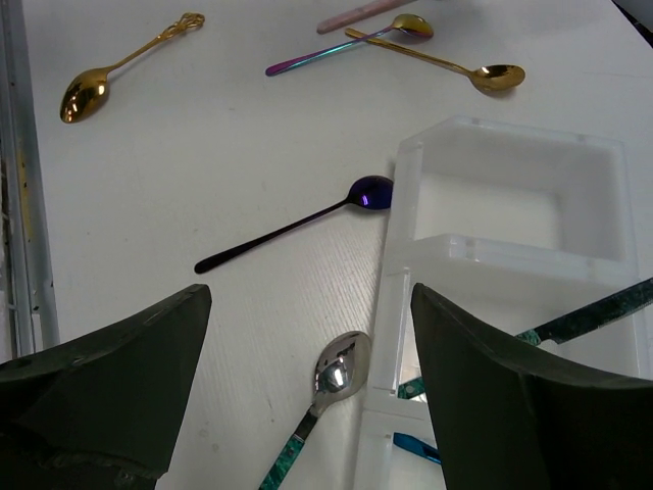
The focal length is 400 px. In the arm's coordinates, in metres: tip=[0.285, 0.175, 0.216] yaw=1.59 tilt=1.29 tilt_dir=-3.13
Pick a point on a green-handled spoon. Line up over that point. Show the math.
Green-handled spoon: pixel (343, 362)
Spot straight below the gripper: (311, 366)
Offset right in the image: about 0.026 m
Offset up in the image: about 0.003 m
Image right, in the arm's axes = (cos(yaw), sin(yaw)) = (cos(1.59), sin(1.59)) = (-0.019, 1.000)
Image up, in the arm's axes = (-sin(yaw), cos(yaw)) = (-1.000, -0.019)
Move = offset right * image right + offset up * image up = 0.026 * (-0.019, 1.000) + 0.003 * (-1.000, -0.019) = (-0.003, 0.026) m
New position = tip + move = (0.285, 0.175) + (-0.003, 0.026) = (0.282, 0.201) m
Length of the move = sqrt((-0.003)^2 + 0.026^2) = 0.026 m
Lined up before moving (within 0.02 m)? 0.026 >= 0.02, so no
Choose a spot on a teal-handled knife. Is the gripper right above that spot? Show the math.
Teal-handled knife: pixel (626, 301)
Spot straight below the gripper: (311, 366)
Offset right in the image: about 0.220 m
Offset up in the image: about 0.034 m
Image right, in the arm's axes = (cos(yaw), sin(yaw)) = (cos(1.59), sin(1.59)) = (-0.019, 1.000)
Image up, in the arm's axes = (-sin(yaw), cos(yaw)) = (-1.000, -0.019)
Move = offset right * image right + offset up * image up = 0.220 * (-0.019, 1.000) + 0.034 * (-1.000, -0.019) = (-0.038, 0.219) m
New position = tip + move = (0.285, 0.175) + (-0.038, 0.219) = (0.247, 0.394) m
Length of the move = sqrt((-0.038)^2 + 0.219^2) = 0.222 m
Lined up (within 0.02 m)? 0.222 >= 0.02, so no
